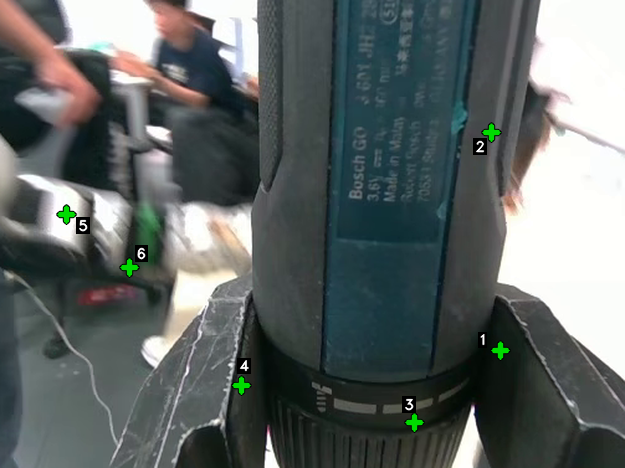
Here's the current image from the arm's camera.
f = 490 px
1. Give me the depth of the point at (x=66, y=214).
about 0.305 metres
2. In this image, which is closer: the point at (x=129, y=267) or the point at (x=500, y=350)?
the point at (x=500, y=350)
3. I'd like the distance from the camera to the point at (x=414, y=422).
about 0.073 metres
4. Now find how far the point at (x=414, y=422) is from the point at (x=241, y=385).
about 0.028 metres
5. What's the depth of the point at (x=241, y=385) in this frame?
about 0.062 metres
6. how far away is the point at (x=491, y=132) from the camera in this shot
about 0.059 metres
